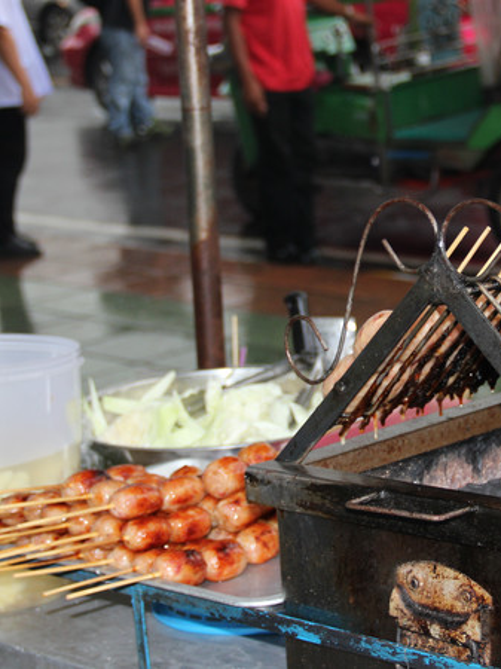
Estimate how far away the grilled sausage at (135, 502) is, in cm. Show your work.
Edges: (109, 508), (161, 495)
Real size ≈ 12.5 cm
Size in the image = √((161 - 109)² + (508 - 495)²) = 54 px
Focal length ≈ 1170 px
Distance from the camera = focal length × real size / size in the image = 1170 × 12.5 / 54 = 270.8 cm
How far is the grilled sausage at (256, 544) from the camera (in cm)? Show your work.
Edges: (238, 545), (277, 523)
Real size ≈ 10.5 cm
Size in the image = √((277 - 238)² + (545 - 523)²) = 45 px
Distance from the camera = focal length × real size / size in the image = 1170 × 10.5 / 45 = 273.0 cm
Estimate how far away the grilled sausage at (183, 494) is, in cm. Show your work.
Edges: (160, 494), (205, 494)
Real size ≈ 10.7 cm
Size in the image = 205 - 160 = 45 px
Distance from the camera = focal length × real size / size in the image = 1170 × 10.7 / 45 = 278.2 cm
